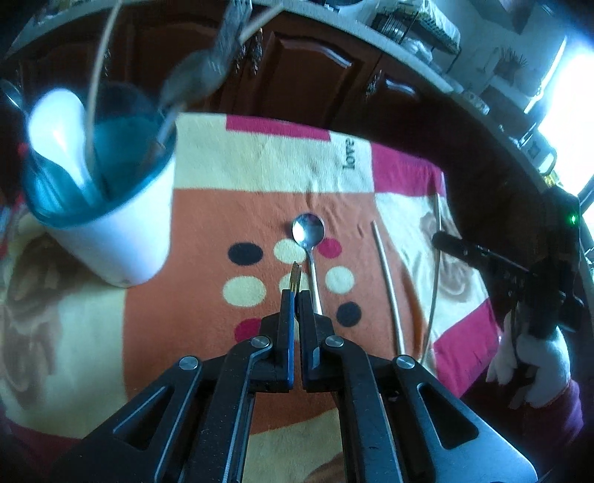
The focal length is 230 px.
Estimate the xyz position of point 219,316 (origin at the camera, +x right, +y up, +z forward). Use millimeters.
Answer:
(-65, -64, 188)

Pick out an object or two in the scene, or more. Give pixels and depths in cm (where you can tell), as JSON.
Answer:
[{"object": "metal spoon", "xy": [309, 238], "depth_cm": 26.1}, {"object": "small gold fork", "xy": [294, 277]}, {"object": "colourful blanket", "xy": [260, 175], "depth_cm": 28.9}]

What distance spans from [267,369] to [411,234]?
1.170ft

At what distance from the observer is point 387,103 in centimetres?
68.3

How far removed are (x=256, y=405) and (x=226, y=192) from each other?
231 mm

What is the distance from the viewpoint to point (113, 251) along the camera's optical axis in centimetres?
11.4

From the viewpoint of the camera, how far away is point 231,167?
0.273 m

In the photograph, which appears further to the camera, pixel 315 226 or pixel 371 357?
pixel 315 226

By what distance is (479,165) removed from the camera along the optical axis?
606 mm

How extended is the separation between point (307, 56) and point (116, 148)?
61.8cm

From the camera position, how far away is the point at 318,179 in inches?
12.74

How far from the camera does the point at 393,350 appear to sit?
0.222 metres

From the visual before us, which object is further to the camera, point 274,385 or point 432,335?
point 432,335

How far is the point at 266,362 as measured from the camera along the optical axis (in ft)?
0.241

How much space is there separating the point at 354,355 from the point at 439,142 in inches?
39.78

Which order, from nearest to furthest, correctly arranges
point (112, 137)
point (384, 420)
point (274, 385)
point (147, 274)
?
1. point (384, 420)
2. point (274, 385)
3. point (112, 137)
4. point (147, 274)

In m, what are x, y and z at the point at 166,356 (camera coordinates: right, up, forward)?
(-0.104, -0.093, 0.151)

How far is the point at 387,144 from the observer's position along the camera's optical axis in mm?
861
